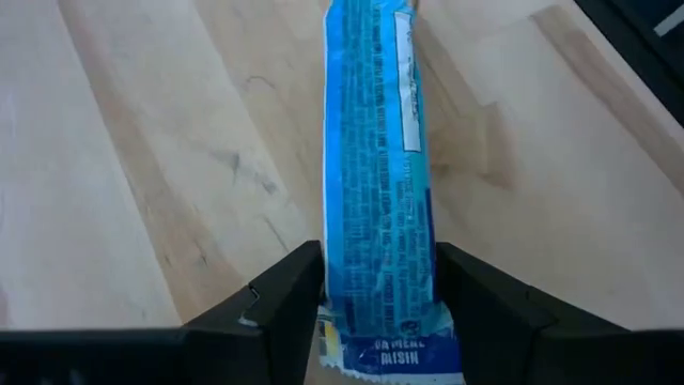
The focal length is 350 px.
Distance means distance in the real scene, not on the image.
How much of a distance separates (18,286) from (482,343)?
0.434 feet

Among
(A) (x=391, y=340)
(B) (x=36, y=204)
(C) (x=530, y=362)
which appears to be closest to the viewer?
(C) (x=530, y=362)

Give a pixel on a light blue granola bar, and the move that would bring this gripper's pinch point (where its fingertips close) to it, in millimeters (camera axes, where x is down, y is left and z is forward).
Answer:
(373, 160), offset (-29, 2, -15)

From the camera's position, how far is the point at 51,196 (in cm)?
11.1

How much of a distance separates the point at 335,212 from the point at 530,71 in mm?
101

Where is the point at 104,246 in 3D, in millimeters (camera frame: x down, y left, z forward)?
(16, 76, 108)

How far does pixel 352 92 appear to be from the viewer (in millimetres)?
99

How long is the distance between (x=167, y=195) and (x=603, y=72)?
0.559 feet

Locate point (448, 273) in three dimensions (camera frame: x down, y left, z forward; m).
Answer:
(0.020, -0.027, 0.092)

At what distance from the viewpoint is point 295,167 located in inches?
4.67

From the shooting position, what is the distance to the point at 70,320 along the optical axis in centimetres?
10.2

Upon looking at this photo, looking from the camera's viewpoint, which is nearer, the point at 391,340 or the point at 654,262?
the point at 391,340

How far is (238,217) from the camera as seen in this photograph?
0.370 feet

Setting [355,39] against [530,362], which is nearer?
[530,362]

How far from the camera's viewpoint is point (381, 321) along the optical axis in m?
0.088

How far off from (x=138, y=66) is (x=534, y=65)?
151 mm

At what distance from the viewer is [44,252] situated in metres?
0.107

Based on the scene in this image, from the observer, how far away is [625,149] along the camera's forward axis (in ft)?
0.420
